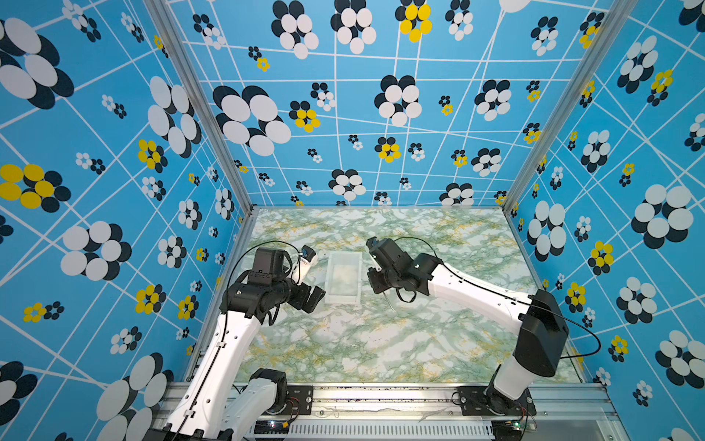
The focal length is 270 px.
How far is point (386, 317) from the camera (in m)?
0.907
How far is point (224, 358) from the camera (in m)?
0.435
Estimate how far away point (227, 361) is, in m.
0.432
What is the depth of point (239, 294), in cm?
50.3
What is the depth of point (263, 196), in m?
1.230
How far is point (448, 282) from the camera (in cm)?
53.6
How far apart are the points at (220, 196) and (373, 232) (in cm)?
62.6
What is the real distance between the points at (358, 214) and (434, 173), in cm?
36.8
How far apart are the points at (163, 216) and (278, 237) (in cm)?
43.7
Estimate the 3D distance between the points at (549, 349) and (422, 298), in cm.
51.7
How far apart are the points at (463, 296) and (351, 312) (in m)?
0.481
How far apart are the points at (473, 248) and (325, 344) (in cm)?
67.3
